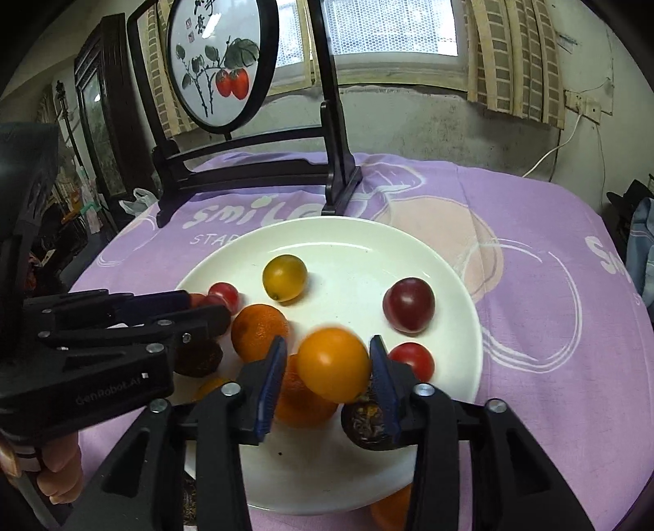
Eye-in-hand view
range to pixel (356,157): 17 in.
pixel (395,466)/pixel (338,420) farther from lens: Pixel (338,420).
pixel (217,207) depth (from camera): 15 in.
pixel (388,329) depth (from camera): 7 in.
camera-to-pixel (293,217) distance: 12 in.
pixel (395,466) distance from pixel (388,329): 4 in.
